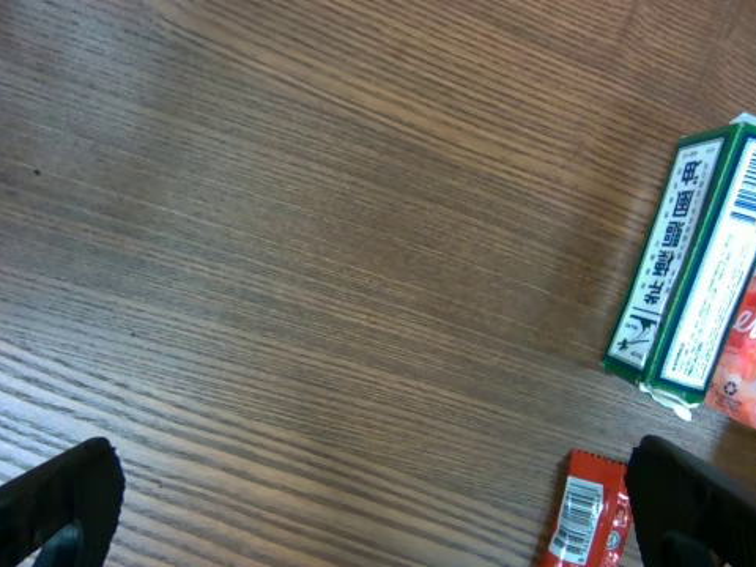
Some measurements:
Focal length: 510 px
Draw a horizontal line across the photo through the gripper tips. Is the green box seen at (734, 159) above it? yes
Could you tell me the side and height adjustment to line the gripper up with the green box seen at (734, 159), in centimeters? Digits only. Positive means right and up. [+11.8, +3.6]
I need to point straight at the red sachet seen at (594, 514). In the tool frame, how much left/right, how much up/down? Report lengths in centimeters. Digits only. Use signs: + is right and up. [+8.8, -10.0]
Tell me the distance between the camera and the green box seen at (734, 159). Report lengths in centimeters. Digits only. 16.6
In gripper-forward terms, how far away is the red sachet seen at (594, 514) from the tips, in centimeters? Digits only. 7.2
